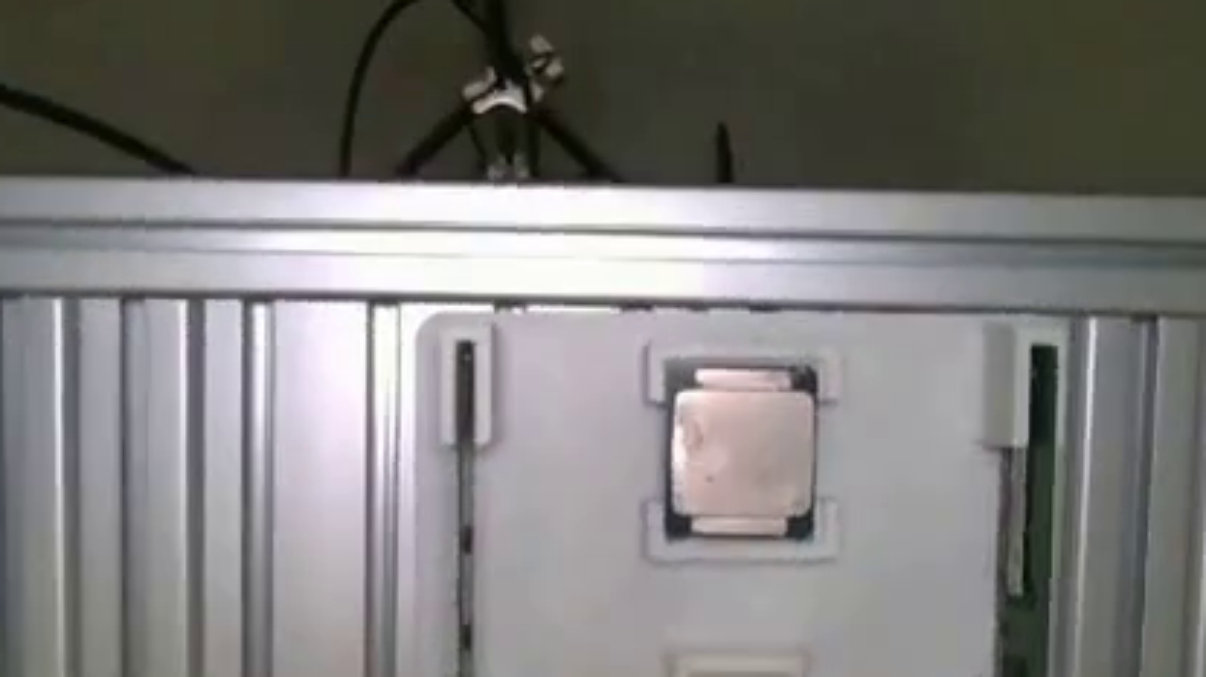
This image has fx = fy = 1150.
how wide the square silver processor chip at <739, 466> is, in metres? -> About 0.043 m
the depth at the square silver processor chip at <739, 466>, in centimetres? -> About 34.0 cm
